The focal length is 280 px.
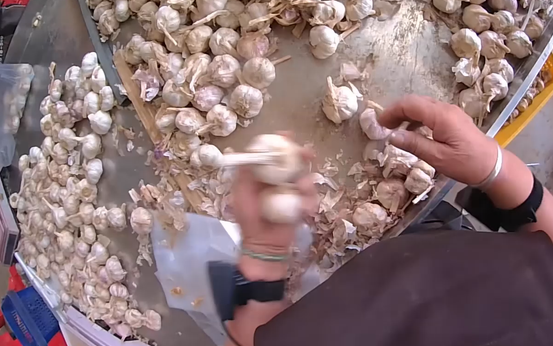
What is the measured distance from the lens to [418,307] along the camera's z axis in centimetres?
17.5

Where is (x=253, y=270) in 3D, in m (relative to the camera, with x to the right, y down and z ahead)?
(-0.030, 0.115, 0.323)

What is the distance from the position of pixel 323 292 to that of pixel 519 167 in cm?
23.3

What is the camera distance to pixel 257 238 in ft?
1.070

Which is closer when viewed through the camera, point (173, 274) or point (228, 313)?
point (228, 313)

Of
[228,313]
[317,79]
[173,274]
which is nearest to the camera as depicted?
[228,313]

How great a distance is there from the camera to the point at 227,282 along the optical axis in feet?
1.007

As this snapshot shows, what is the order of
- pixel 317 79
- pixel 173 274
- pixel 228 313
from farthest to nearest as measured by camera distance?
1. pixel 173 274
2. pixel 317 79
3. pixel 228 313

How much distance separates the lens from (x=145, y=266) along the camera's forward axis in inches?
22.27

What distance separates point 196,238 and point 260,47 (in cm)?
33.8

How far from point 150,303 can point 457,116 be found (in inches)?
28.29

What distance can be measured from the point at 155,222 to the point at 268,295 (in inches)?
11.90

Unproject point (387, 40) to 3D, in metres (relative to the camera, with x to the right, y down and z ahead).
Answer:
(0.175, -0.220, 0.402)

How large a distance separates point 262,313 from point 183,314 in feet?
1.181

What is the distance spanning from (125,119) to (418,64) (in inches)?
22.92

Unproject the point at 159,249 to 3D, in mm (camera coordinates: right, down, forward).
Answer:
(-241, 152, 524)

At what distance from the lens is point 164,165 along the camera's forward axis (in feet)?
1.645

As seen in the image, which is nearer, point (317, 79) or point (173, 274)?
point (317, 79)

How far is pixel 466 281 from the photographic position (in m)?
0.167

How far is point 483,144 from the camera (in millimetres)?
208

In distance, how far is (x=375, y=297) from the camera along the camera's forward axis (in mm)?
204

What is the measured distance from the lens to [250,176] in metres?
0.307
